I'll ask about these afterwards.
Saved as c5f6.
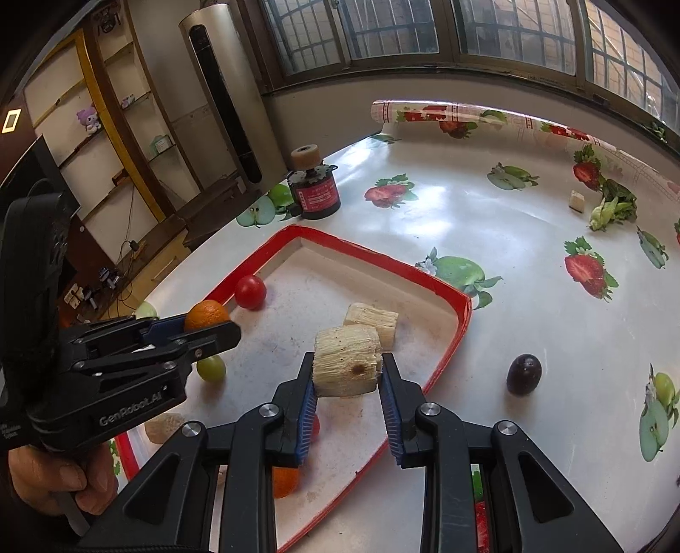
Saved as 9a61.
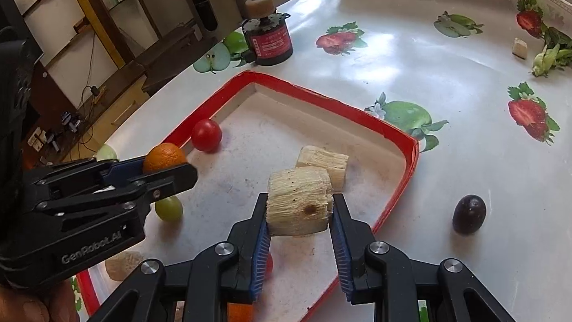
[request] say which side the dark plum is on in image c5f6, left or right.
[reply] Right
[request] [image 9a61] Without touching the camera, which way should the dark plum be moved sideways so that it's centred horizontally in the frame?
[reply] Left
